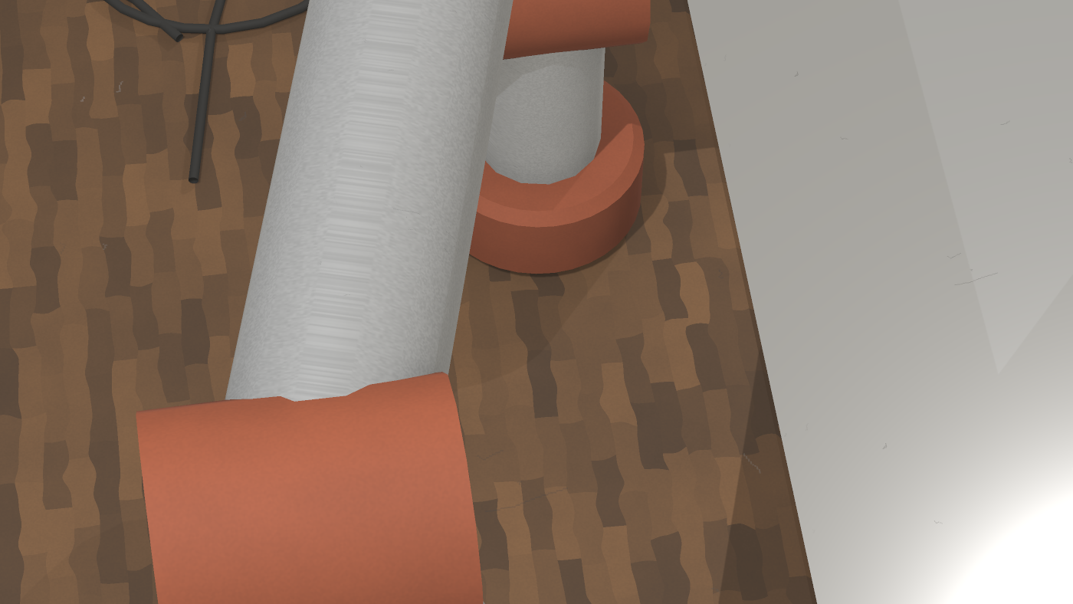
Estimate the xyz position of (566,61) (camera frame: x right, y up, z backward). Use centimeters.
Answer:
(1.0, 8.1, -107.8)

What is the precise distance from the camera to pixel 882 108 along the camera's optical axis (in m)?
2.299

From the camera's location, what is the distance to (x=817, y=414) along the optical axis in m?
2.140

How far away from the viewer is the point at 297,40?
1.212 meters

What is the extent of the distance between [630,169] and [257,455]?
0.521 meters

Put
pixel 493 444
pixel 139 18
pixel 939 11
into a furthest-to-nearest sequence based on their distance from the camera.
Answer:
pixel 939 11 > pixel 139 18 > pixel 493 444

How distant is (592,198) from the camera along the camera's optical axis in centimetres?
112.4

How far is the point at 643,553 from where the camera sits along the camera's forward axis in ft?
3.539

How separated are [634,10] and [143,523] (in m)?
0.239

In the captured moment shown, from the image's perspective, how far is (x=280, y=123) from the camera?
1.188m

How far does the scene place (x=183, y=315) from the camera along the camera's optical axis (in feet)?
3.723

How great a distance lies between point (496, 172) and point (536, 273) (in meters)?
0.040

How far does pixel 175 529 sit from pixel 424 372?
66 millimetres

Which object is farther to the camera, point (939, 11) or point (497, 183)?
point (939, 11)

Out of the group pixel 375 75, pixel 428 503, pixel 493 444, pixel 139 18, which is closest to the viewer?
pixel 428 503

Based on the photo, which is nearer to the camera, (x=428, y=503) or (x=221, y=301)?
(x=428, y=503)

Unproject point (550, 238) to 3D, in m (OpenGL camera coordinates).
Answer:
(0.005, 0.022, -1.127)

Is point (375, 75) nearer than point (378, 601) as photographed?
No

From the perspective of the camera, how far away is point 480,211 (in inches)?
44.27

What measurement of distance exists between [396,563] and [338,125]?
10.2 cm

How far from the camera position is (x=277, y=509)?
62.1 centimetres

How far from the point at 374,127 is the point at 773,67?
5.471 ft

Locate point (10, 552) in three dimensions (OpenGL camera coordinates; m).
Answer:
(-0.176, -0.084, -1.075)
